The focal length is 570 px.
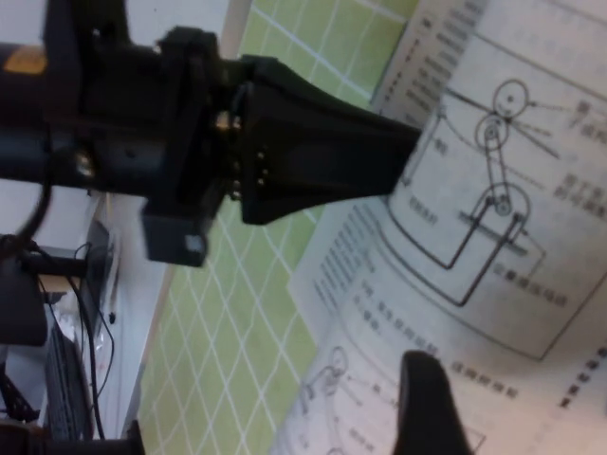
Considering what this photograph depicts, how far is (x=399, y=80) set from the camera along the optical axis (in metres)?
0.268

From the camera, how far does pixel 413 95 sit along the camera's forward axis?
10.23 inches

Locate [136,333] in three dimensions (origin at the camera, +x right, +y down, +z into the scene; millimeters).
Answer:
(-197, 111, 688)

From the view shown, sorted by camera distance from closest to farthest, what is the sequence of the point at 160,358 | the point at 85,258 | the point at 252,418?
the point at 252,418
the point at 160,358
the point at 85,258

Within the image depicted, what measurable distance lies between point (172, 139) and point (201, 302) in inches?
12.46

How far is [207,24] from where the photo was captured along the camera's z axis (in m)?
0.602

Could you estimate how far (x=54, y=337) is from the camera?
111.7 cm

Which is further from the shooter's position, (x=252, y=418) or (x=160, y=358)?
(x=160, y=358)

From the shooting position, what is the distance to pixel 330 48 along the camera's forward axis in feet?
1.200

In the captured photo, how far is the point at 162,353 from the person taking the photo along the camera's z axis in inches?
23.03

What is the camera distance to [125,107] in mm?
215

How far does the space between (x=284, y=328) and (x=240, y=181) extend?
16.1cm

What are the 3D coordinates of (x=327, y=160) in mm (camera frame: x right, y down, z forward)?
(10, -32, 229)

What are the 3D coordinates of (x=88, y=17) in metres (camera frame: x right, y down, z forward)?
(-0.079, -0.082, 0.214)

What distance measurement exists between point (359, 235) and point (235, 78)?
0.314 ft

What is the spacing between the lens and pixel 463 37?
236 mm

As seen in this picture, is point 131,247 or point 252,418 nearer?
point 252,418

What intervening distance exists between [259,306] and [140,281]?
34.0cm

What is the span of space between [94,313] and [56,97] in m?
0.753

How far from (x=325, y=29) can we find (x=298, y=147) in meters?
0.180

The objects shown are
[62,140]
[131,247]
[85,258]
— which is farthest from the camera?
[85,258]

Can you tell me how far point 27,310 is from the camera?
2.524 ft
